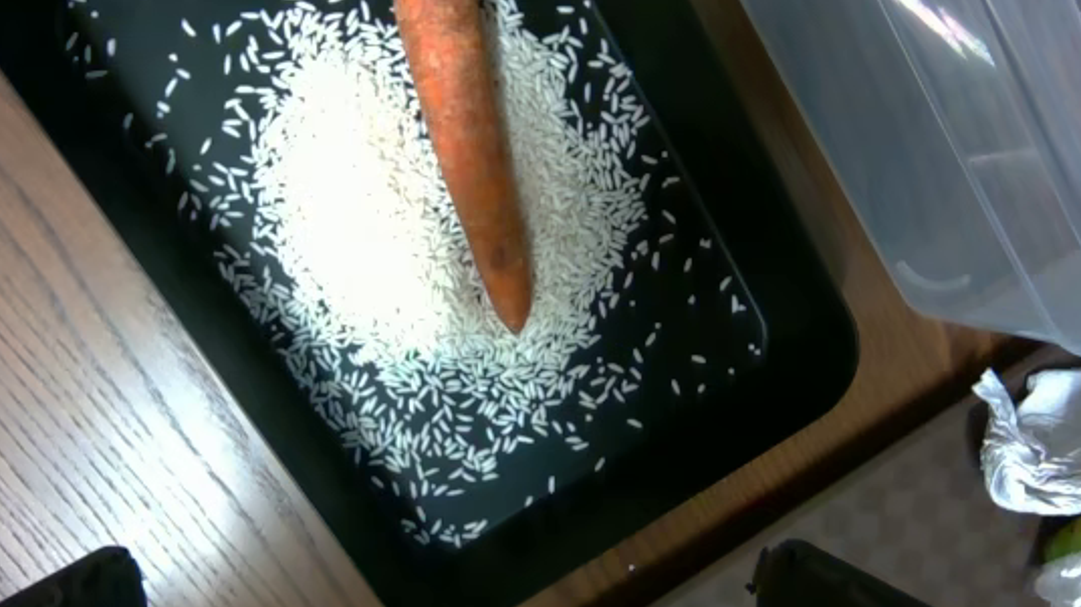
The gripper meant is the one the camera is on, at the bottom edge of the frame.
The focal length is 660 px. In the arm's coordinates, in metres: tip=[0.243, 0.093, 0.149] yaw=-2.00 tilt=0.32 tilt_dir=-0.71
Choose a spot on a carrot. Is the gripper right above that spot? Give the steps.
Carrot: at (438, 17)
Going straight down, the gripper lands at: (406, 377)
Offset right in the image ≈ 0.009 m
Offset up in the image ≈ 0.120 m
Image right, in the arm's axes = (cos(yaw), sin(yaw)) = (cos(-2.00), sin(-2.00)) = (-0.416, -0.909)
Image up, in the arm's axes = (-sin(yaw), cos(yaw)) = (0.909, -0.416)
Move = offset right * image right + offset up * image up = 0.009 * (-0.416, -0.909) + 0.120 * (0.909, -0.416) = (0.105, -0.058) m
New position = tip + move = (0.243, 0.093) + (0.105, -0.058) = (0.348, 0.035) m
Length of the move = sqrt(0.105^2 + (-0.058)^2) = 0.120 m
Lined up (within 0.02 m)? 0.120 >= 0.02, so no
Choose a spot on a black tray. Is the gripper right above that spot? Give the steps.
Black tray: at (444, 587)
Going straight down, the gripper lands at: (406, 377)
Offset right in the image ≈ 0.014 m
Offset up in the image ≈ -0.081 m
Image right, in the arm's axes = (cos(yaw), sin(yaw)) = (cos(-2.00), sin(-2.00)) = (-0.416, -0.909)
Image up, in the arm's axes = (-sin(yaw), cos(yaw)) = (0.909, -0.416)
Move = offset right * image right + offset up * image up = 0.014 * (-0.416, -0.909) + (-0.081) * (0.909, -0.416) = (-0.079, 0.021) m
New position = tip + move = (0.243, 0.093) + (-0.079, 0.021) = (0.164, 0.114) m
Length of the move = sqrt((-0.079)^2 + 0.021^2) = 0.082 m
Lined up (within 0.02 m)? 0.082 >= 0.02, so no
